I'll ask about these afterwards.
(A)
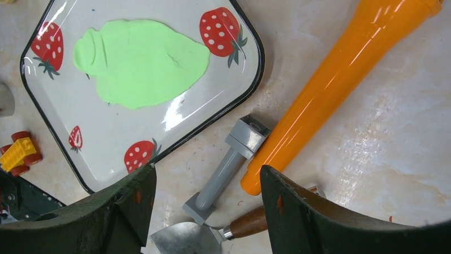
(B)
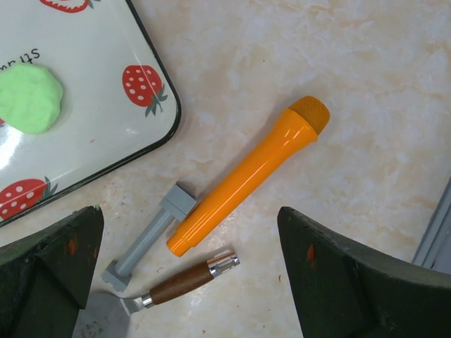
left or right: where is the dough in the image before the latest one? left
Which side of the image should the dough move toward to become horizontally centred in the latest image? right
